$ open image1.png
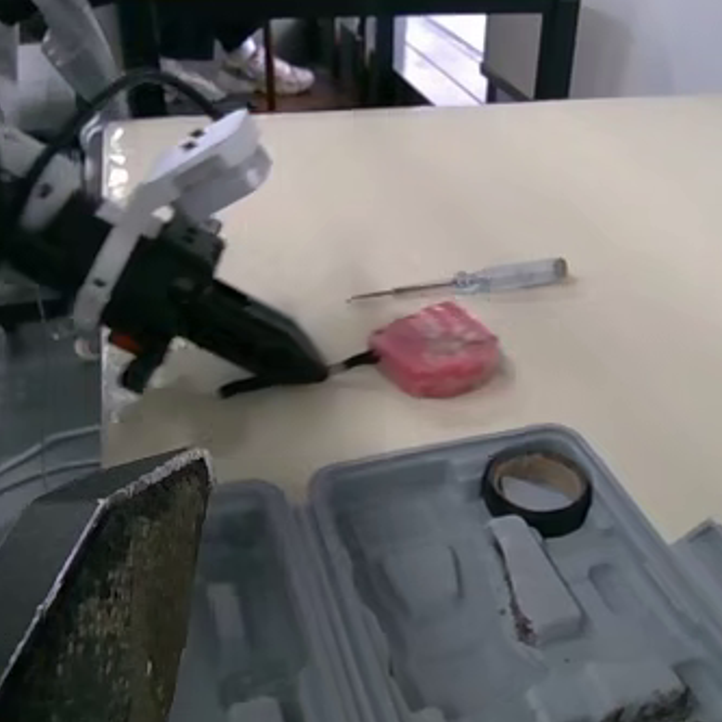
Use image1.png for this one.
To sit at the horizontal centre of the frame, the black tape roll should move left.
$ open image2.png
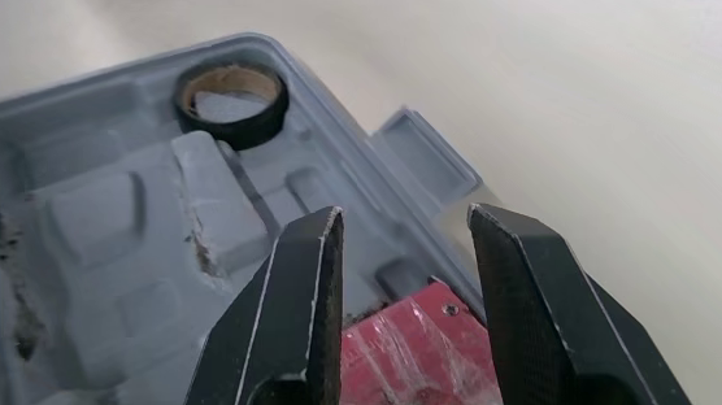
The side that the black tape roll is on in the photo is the left.
